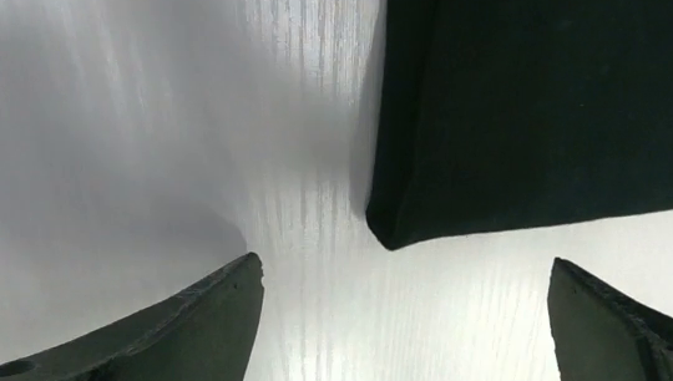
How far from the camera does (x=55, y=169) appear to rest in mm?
133

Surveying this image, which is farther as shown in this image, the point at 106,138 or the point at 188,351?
the point at 106,138

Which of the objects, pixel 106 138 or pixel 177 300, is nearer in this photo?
pixel 177 300

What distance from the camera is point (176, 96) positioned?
0.136 metres

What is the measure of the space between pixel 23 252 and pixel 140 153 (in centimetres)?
3.6

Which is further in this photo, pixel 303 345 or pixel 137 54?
pixel 303 345

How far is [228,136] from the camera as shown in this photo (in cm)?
14.5

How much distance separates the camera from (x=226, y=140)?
0.145 metres

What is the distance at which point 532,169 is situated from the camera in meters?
0.183

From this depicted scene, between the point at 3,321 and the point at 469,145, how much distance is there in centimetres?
13.5

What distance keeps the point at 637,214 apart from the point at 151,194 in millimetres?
191

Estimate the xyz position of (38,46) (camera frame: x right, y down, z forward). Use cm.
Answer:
(-6.2, -3.0, 12.3)

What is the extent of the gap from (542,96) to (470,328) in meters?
0.096

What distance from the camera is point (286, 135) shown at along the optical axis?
0.493ft

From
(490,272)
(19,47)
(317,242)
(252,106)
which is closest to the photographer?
(19,47)

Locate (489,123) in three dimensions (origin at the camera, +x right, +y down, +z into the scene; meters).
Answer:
(0.049, -0.021, 0.168)

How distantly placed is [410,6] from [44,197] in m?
0.102

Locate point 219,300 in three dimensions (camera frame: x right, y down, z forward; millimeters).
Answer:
(-24, 23, 116)

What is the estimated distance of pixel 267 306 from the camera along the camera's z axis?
0.557 feet

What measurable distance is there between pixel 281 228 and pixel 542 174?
0.312ft

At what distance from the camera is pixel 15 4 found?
0.119m

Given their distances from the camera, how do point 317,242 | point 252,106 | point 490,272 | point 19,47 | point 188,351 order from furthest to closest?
point 490,272 > point 317,242 > point 252,106 > point 19,47 > point 188,351

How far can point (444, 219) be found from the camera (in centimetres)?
17.7
